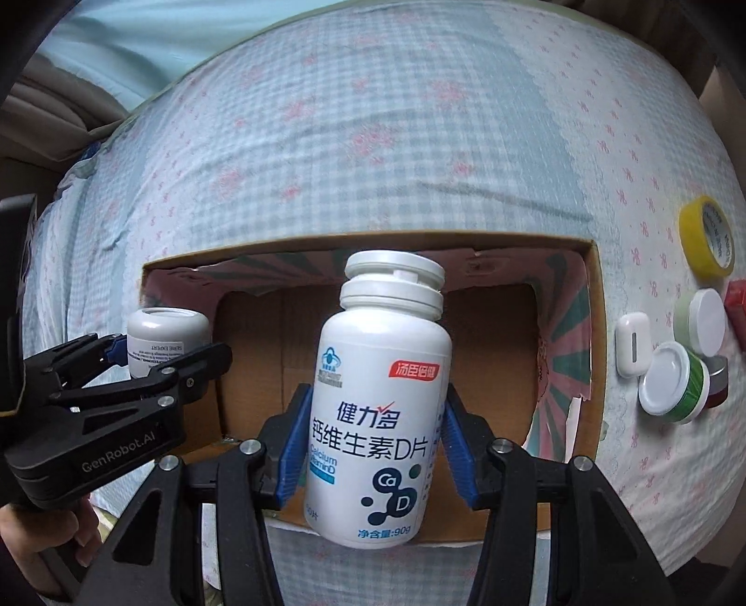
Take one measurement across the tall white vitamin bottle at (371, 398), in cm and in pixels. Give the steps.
Actual size ≈ 4.4 cm
Edges: (313, 392), (443, 407)
Apparent size = √((443 - 313)² + (407 - 392)²) = 131 px
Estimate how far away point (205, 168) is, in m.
0.282
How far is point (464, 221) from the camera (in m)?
0.218
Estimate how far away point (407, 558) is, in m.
0.210
